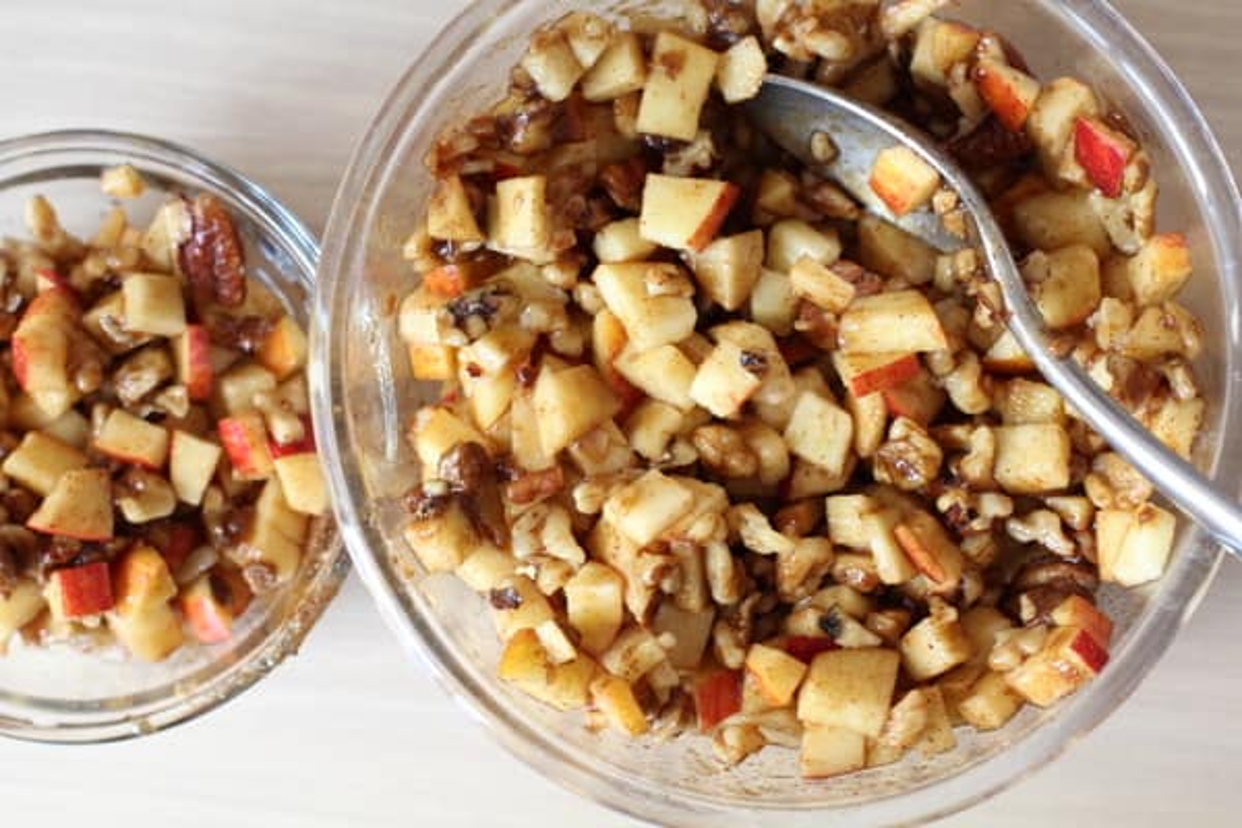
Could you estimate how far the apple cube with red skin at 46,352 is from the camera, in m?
I'd say 0.387 metres.
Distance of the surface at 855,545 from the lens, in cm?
Around 36.5 centimetres.
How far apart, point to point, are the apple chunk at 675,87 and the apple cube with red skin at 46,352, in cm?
12.2 centimetres or so.
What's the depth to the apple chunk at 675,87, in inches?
It's about 14.1 inches away.
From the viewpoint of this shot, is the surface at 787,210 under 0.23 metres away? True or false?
False
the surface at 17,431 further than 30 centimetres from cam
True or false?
True
